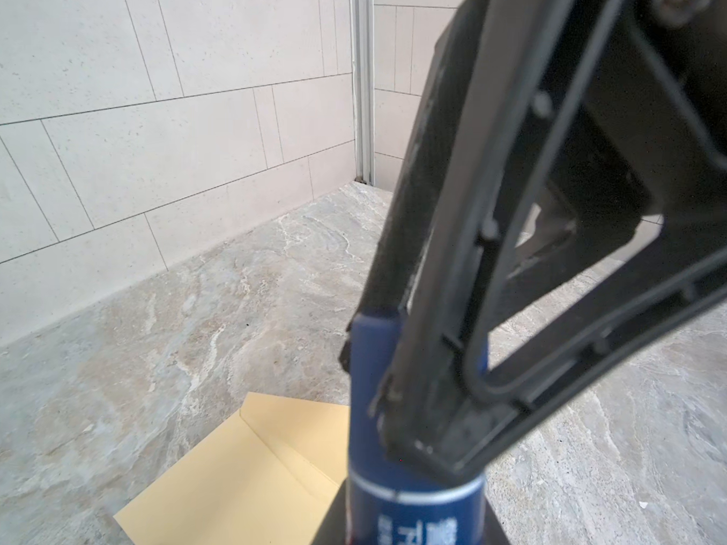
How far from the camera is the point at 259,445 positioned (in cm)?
32.4

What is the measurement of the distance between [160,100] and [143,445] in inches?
15.88

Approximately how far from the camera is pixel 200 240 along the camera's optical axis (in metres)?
0.616

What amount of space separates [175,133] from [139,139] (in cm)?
4.7

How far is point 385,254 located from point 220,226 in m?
0.609

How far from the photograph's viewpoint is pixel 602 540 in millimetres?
242

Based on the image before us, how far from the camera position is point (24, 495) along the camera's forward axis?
0.303m

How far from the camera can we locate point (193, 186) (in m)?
0.582

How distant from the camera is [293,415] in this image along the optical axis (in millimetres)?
346

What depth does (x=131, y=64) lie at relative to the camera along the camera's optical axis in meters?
0.481

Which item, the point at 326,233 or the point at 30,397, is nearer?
the point at 30,397

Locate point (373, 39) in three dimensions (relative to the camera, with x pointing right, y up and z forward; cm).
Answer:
(2.4, 42.3, 72.3)

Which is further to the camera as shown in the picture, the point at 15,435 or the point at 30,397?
the point at 30,397

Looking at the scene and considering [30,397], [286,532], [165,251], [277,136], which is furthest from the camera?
[277,136]

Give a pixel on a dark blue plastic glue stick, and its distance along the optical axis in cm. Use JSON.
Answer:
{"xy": [414, 525], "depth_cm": 5.6}

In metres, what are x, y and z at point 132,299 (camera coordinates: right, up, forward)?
(-0.294, -0.034, 0.500)

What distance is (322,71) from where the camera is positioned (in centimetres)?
69.6

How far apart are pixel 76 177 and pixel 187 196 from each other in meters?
0.130
